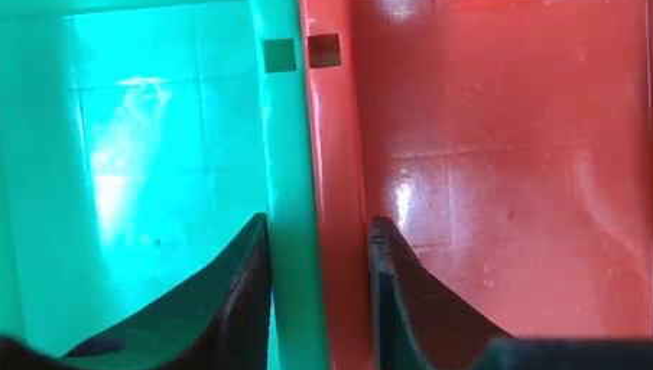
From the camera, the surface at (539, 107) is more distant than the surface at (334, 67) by 6 centimetres.
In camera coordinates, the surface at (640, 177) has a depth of 19 centimetres.
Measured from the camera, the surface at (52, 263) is 21 centimetres away.
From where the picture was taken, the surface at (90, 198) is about 21 centimetres away.
